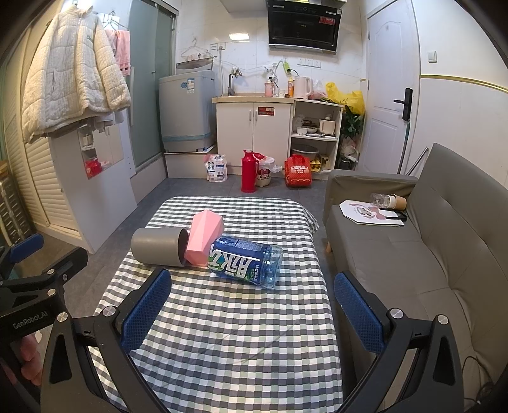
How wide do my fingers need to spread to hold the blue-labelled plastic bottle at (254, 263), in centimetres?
6.1cm
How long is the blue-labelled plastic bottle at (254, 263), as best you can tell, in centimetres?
11.1cm
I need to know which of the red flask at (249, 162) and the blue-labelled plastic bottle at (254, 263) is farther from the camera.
The red flask
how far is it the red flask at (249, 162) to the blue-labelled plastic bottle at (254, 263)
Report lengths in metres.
1.347m
